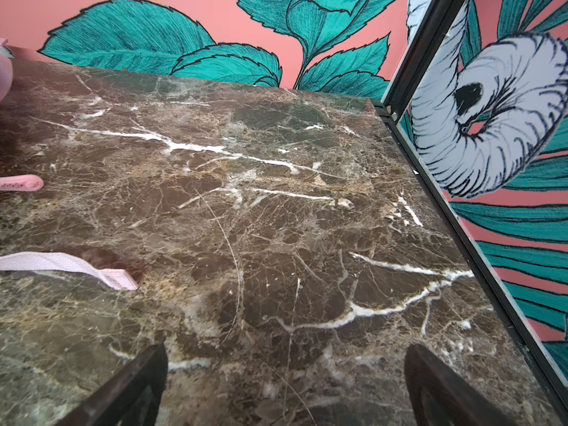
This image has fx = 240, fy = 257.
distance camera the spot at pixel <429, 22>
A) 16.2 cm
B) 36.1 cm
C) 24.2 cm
B
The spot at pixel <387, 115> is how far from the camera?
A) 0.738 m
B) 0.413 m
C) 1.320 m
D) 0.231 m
B
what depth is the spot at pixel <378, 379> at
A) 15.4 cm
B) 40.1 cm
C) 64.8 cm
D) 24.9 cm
A
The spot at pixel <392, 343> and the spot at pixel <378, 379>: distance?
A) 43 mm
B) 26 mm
B
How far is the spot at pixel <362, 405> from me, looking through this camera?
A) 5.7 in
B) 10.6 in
A
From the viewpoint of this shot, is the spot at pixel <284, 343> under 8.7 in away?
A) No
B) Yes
B
